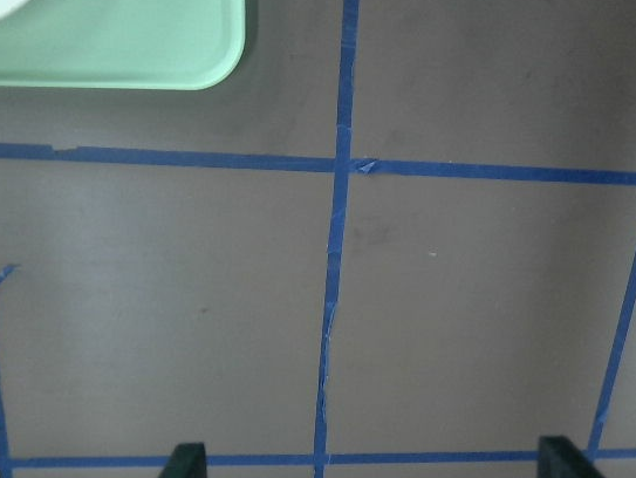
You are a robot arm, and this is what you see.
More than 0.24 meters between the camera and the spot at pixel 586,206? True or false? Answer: true
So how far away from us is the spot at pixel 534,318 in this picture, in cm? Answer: 42.3 centimeters
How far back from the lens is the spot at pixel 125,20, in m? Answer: 0.337 meters
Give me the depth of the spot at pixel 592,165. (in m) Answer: 0.391 meters
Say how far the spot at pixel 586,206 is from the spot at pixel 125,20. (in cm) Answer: 34.0 centimeters
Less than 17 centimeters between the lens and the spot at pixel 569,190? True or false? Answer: false
